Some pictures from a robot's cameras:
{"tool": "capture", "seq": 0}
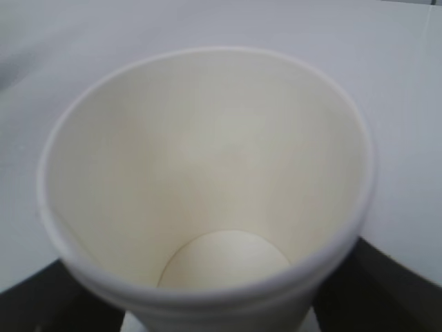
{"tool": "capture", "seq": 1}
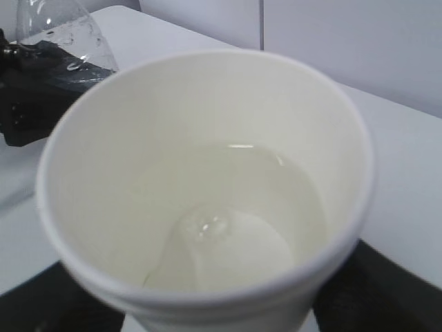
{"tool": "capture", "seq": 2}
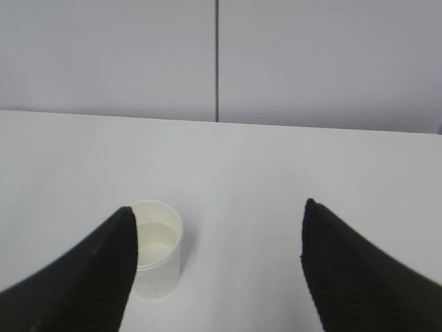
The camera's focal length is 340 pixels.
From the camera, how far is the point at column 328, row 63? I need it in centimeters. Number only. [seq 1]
39.1
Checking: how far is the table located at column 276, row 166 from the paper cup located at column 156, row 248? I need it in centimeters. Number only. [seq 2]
21.4
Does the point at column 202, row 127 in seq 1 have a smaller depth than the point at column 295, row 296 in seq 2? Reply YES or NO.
YES
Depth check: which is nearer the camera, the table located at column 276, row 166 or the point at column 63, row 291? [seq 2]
point at column 63, row 291
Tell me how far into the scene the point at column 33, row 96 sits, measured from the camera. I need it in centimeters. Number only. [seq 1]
26.2
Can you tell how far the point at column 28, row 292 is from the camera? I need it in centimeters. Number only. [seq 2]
7.0
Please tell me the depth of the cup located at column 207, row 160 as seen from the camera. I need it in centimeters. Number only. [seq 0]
12.8
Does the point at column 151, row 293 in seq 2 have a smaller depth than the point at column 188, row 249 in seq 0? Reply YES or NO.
NO
